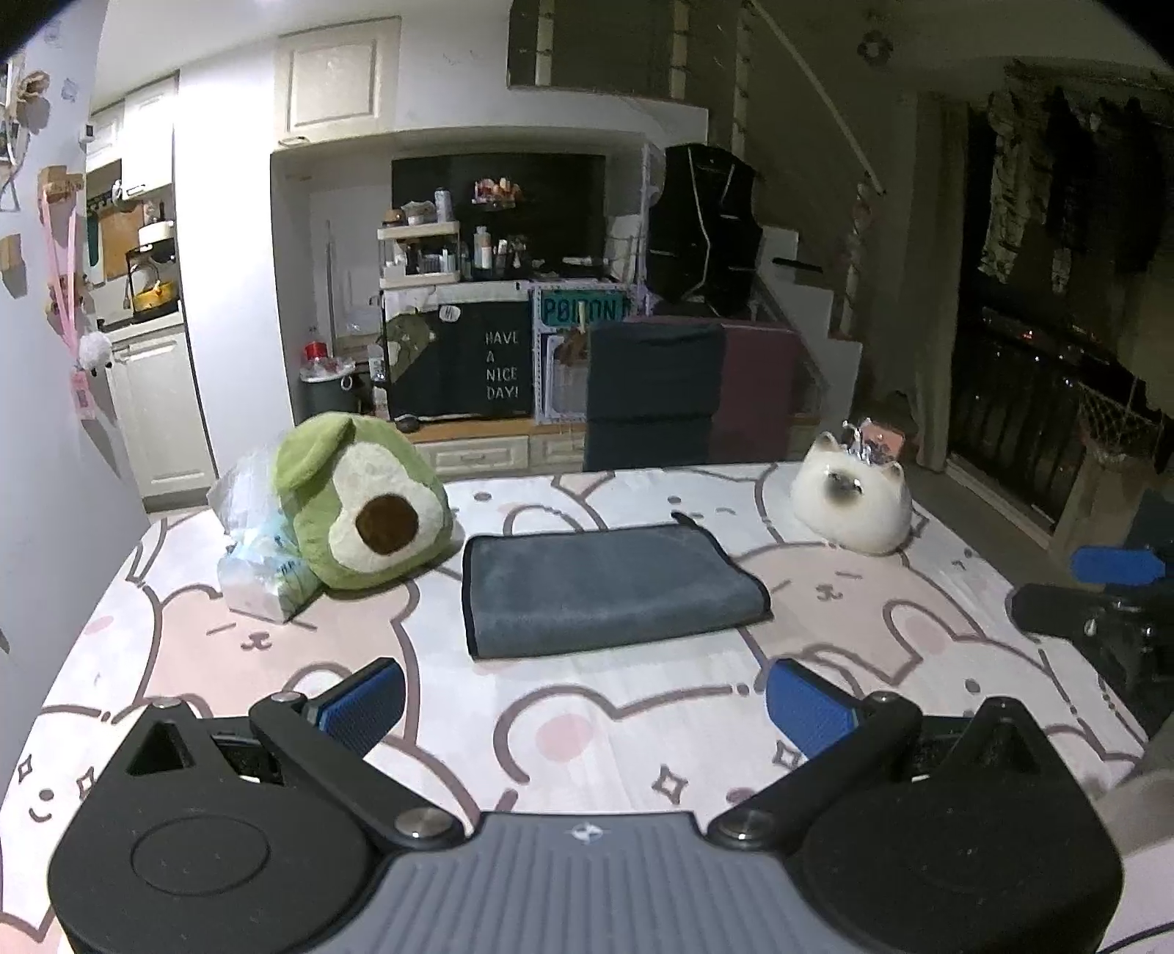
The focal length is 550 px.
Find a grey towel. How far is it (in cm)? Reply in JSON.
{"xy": [610, 588], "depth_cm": 56.2}
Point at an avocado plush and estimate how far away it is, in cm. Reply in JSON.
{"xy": [360, 514], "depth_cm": 52.8}
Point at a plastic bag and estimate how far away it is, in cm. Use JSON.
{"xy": [254, 566], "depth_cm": 47.7}
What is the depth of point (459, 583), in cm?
58.2
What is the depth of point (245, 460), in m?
0.493
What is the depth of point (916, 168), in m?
2.123
